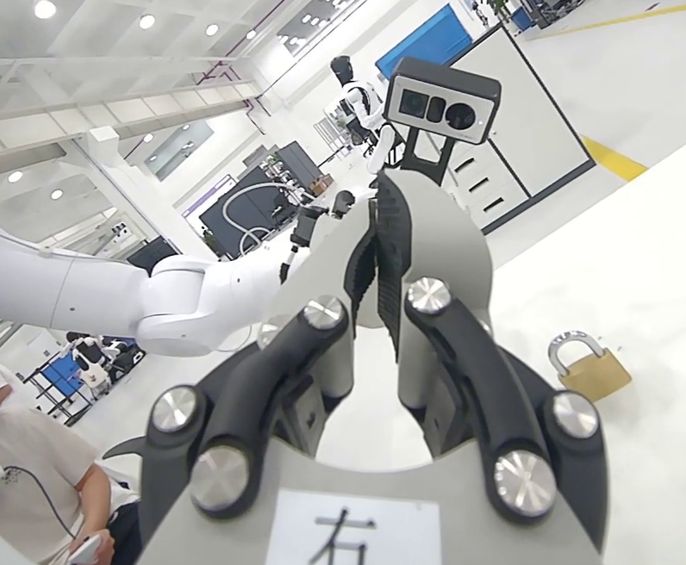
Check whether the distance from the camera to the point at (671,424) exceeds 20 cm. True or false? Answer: true
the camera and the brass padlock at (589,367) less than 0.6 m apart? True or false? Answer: true
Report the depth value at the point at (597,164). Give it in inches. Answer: 76.0 in
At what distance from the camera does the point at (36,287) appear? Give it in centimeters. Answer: 47.0 cm
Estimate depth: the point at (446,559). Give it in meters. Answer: 0.057 m
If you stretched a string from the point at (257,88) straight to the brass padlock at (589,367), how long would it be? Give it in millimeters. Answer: 6487 mm
